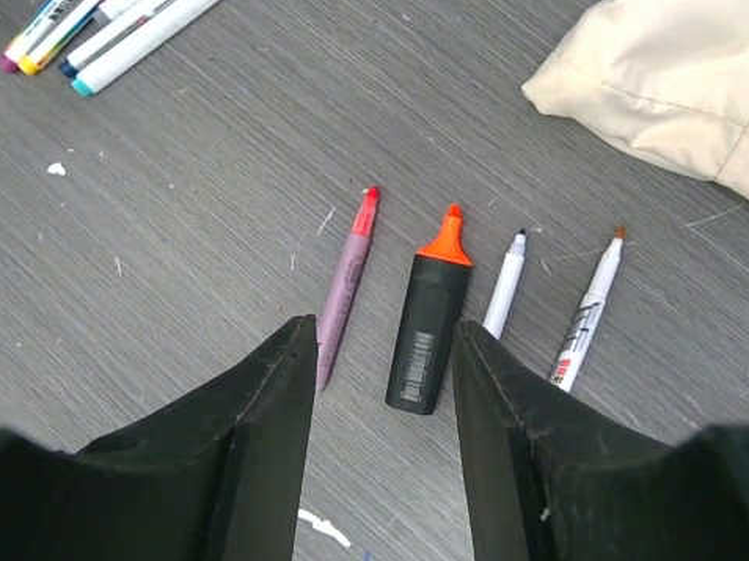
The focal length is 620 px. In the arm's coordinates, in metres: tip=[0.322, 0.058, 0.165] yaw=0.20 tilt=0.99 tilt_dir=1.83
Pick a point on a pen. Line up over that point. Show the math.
Pen: at (332, 321)
Going straight down, the gripper lands at: (415, 330)
Error right in the picture: about -0.040 m
Error up in the picture: about 0.004 m
Picture right, in the arm's axes = (cos(yaw), sin(yaw)) = (cos(0.20), sin(0.20)) = (0.980, 0.199)
Picture up, in the arm's axes = (-sin(yaw), cos(yaw)) = (-0.199, 0.980)
Move = error right * picture right + error up * picture up = -0.040 * (0.980, 0.199) + 0.004 * (-0.199, 0.980) = (-0.040, -0.004) m
Goal = tip + move = (0.322, 0.058) + (-0.040, -0.004) = (0.282, 0.054) m
Length of the move = sqrt((-0.040)^2 + (-0.004)^2) = 0.040 m
Lined up already (within 0.02 m)? 0.040 >= 0.02, so no
